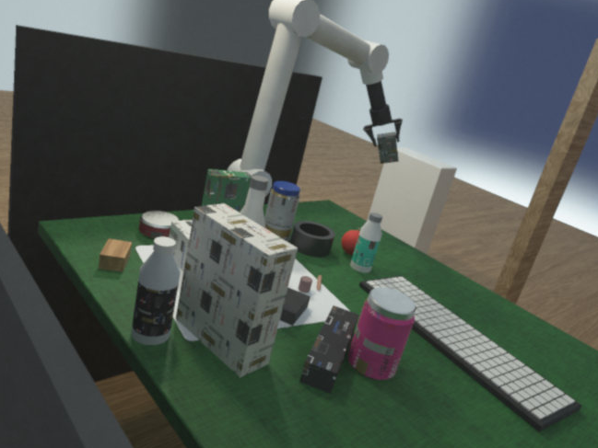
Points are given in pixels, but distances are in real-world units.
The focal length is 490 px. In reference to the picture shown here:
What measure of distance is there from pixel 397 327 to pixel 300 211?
729mm

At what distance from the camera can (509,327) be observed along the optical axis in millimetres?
1065

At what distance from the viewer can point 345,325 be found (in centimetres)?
84.9

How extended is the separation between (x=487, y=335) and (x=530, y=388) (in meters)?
0.177

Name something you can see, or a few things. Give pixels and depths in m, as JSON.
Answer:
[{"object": "jar", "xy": [381, 333], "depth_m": 0.759}, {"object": "can", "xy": [156, 224], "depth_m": 1.053}, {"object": "bottle", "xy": [156, 294], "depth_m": 0.714}]

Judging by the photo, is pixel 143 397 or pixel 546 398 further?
pixel 143 397

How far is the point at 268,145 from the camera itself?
116.2 cm

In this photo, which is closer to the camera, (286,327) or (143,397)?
(286,327)

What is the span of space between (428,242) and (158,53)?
1.877m

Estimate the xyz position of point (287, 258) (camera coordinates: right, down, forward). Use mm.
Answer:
(-17, 48, 687)

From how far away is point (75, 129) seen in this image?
1.156 metres

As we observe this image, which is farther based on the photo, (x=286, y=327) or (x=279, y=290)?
(x=286, y=327)

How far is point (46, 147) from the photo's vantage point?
113.2cm

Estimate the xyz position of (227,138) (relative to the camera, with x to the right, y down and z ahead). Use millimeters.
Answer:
(-213, -253, 1451)

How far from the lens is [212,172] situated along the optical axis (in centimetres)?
100.9

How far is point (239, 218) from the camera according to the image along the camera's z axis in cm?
74.5

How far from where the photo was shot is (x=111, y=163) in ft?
4.106

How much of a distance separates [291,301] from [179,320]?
8.10 inches
